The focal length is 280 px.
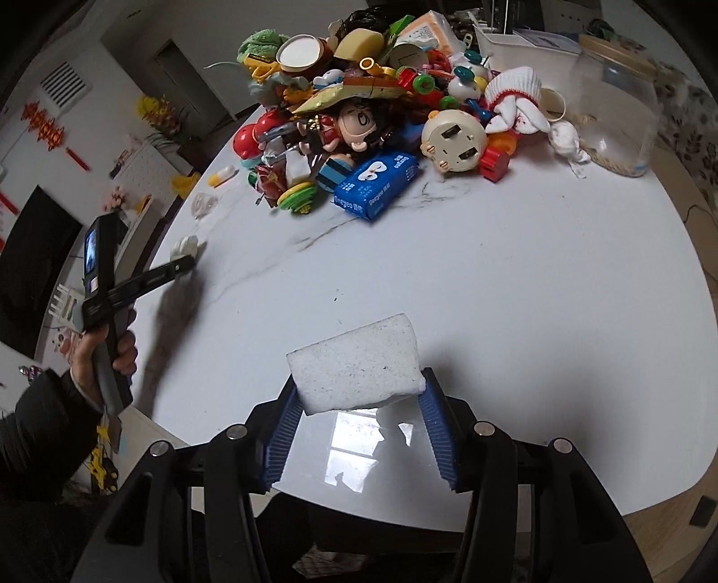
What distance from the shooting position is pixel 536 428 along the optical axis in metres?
0.135

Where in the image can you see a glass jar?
(615, 120)

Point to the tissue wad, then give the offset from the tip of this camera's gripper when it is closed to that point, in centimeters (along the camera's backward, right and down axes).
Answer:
[186,244], offset (-17.9, -23.9, -12.3)

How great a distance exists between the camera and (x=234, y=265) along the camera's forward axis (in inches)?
11.39

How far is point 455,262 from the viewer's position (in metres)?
0.201

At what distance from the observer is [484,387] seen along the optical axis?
0.518 ft

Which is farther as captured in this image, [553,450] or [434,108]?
[434,108]

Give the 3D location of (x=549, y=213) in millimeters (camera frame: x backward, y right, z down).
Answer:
(-191, 163, -84)

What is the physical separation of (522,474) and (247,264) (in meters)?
0.295

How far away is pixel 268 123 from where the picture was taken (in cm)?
24.3

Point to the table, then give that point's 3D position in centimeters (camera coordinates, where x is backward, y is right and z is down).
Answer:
(515,292), at (-17.6, 10.9, -1.2)

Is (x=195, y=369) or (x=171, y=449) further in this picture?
(x=195, y=369)

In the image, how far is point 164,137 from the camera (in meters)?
1.846

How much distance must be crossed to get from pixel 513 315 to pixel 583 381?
70mm

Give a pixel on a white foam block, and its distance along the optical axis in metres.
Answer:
(356,363), 0.115 metres

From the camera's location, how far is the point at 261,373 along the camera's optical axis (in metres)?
0.215

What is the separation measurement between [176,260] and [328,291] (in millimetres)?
228

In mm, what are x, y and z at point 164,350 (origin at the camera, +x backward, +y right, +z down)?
(-275, -246, 51)

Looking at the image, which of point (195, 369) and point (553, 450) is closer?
point (553, 450)

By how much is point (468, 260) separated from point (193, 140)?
3.279 meters

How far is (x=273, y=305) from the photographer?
0.241 m

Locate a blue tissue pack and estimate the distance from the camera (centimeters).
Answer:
[377,184], 22.7 centimeters
